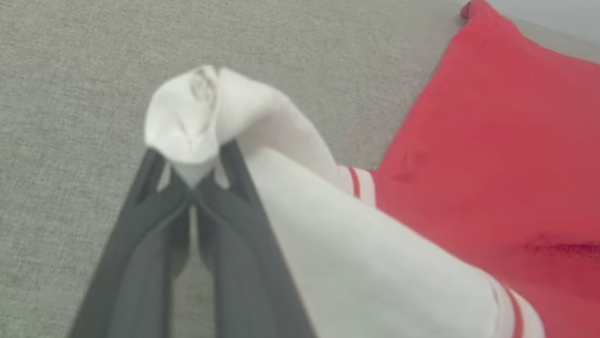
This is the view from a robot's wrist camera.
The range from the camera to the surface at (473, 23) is 15.5 inches.
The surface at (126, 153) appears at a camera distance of 8.2 inches.
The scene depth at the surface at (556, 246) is 9.8 inches.
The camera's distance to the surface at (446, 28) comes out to 15.6 inches.
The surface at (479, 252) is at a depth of 9.2 inches.
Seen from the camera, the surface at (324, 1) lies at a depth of 14.4 inches.
